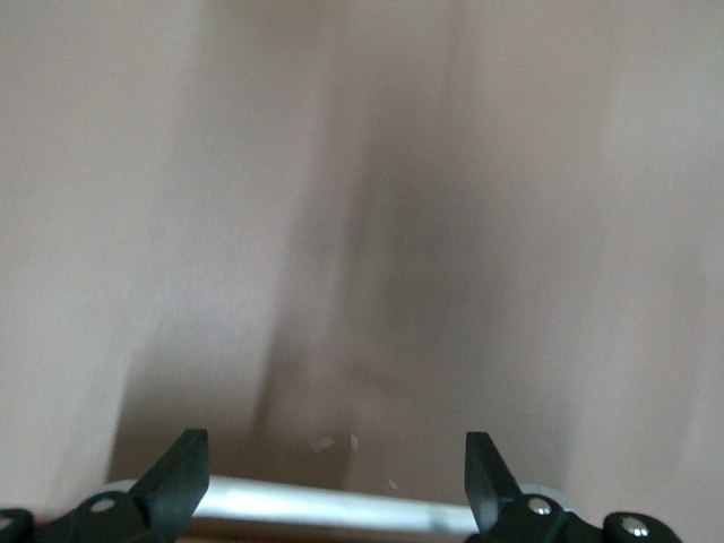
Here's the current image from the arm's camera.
(1) Could you check if the spot at pixel (x=57, y=356) is closer to the camera than 14 centimetres? Yes or no?
Solution: No.
(2) Say the depth of the spot at pixel (x=192, y=126).
Solution: 31.5 centimetres.
(3) At what distance from the camera does the spot at pixel (x=3, y=310) appear?
Solution: 29.1 centimetres.
